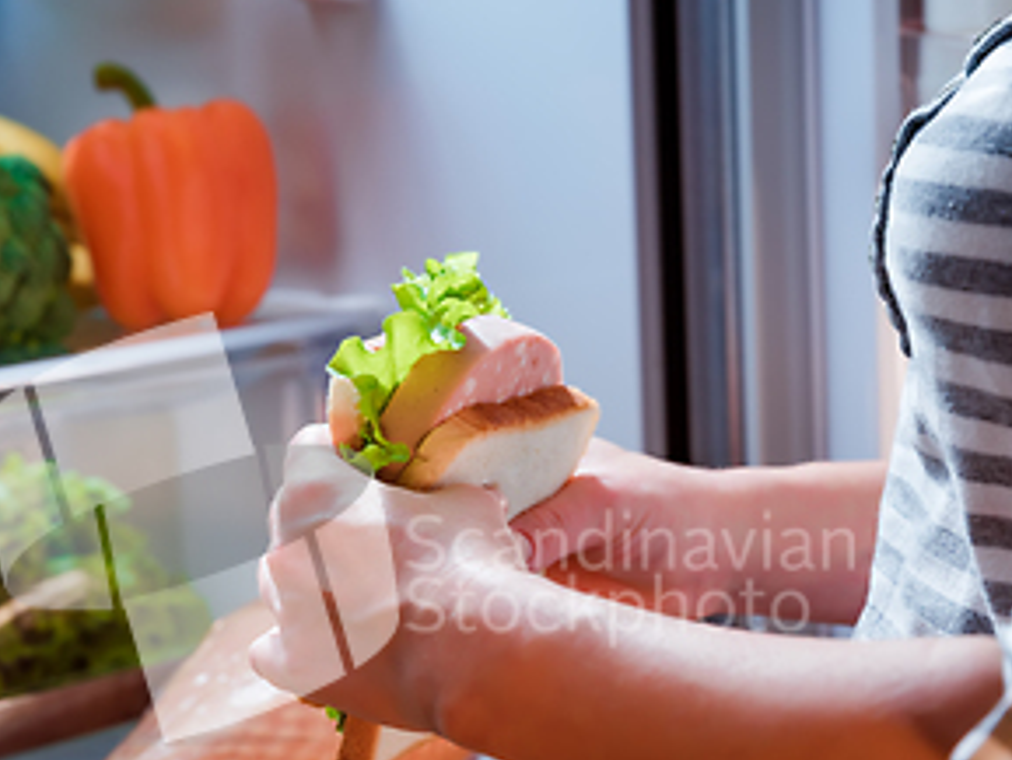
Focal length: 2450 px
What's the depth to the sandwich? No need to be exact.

795 mm

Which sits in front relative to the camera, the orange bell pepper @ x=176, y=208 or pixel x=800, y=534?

Pixel x=800, y=534

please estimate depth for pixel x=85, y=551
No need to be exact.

1069 mm

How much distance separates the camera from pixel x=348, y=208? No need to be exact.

1212 mm

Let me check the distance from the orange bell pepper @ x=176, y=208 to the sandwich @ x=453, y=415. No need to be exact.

380 mm

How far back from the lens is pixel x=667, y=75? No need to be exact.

1078 mm

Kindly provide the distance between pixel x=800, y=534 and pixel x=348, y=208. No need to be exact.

412 mm

